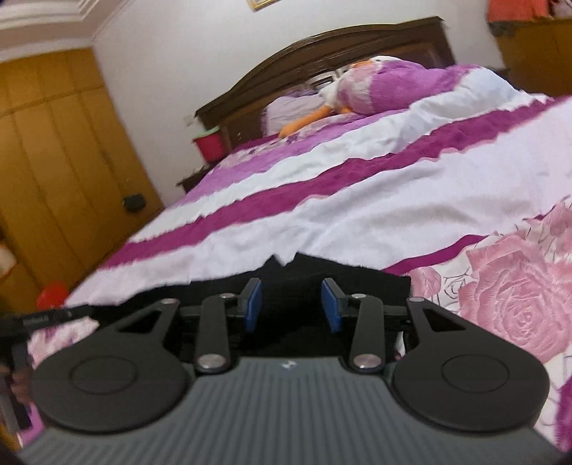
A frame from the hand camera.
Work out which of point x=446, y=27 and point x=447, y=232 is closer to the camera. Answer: point x=447, y=232
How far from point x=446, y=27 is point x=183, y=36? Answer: 2.18 m
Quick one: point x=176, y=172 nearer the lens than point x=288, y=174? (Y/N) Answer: N
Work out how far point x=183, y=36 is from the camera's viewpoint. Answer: 1.79 m
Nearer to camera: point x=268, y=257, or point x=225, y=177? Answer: point x=268, y=257
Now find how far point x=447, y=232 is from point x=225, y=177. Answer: 1.13 m
